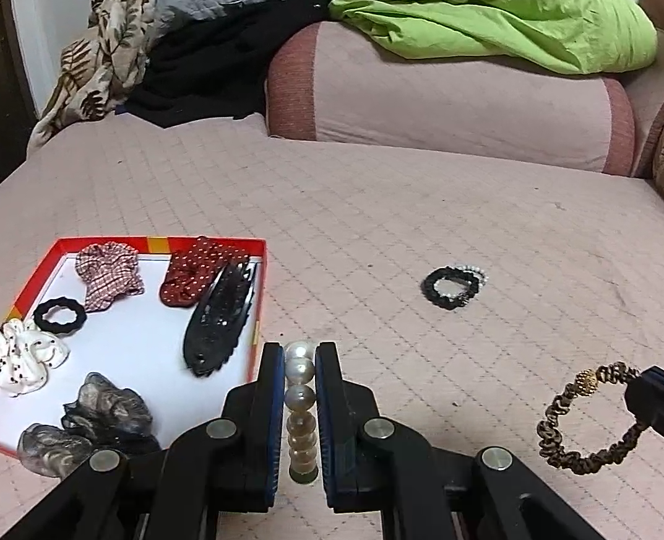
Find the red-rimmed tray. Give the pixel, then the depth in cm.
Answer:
(107, 355), 29.2 cm

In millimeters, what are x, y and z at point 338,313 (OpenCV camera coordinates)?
(7, 41, 360)

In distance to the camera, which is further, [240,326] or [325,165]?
[325,165]

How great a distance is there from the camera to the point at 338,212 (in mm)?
481

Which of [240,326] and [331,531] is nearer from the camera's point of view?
[331,531]

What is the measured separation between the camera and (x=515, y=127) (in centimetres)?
62.6

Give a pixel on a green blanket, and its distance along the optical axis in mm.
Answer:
(502, 3), 536 mm

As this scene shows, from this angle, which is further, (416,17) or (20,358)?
(416,17)

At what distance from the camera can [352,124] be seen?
0.663 meters

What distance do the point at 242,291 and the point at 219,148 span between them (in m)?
0.391

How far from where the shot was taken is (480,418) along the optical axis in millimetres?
278

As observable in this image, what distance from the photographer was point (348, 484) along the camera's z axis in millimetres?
68

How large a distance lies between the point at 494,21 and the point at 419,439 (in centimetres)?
73.3

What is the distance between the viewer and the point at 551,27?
52.1 centimetres

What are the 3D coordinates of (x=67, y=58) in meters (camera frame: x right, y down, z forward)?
(-0.593, -0.480, 0.609)

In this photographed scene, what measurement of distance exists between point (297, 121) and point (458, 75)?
0.313 meters

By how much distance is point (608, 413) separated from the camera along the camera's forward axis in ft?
0.877

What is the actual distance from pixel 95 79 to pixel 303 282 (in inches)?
27.86

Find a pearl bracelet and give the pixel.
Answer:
(301,402)

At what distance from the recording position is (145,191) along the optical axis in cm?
51.0
